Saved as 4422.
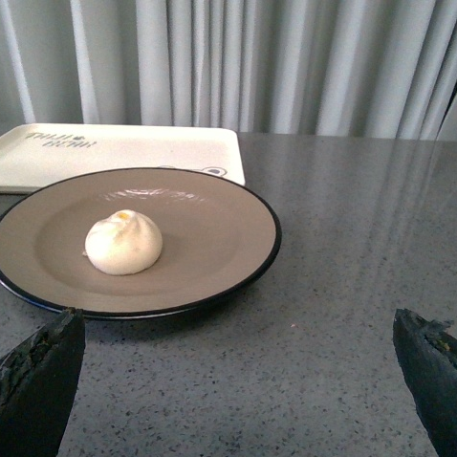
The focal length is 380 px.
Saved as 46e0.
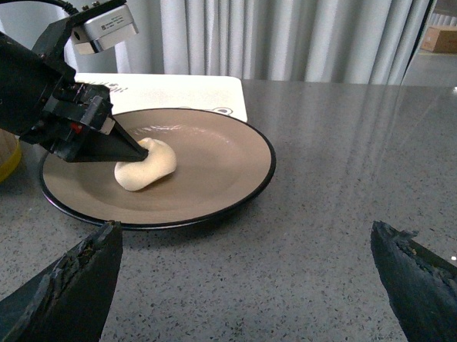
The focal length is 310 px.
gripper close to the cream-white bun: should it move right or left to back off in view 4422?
right

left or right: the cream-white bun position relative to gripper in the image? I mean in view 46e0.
left

